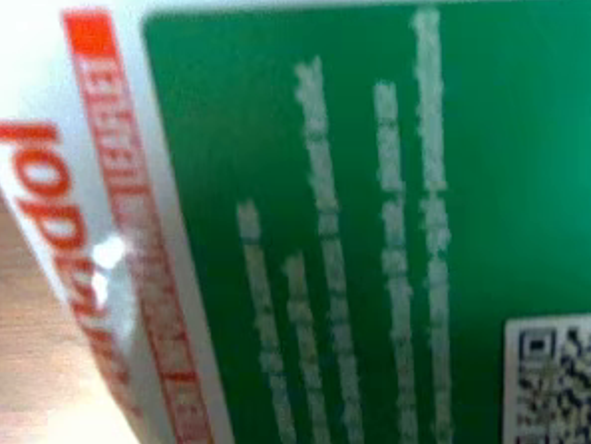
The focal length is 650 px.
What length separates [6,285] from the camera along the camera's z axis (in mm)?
224

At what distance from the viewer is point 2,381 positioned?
0.788ft

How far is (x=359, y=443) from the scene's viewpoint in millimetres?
54

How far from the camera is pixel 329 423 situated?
53 mm
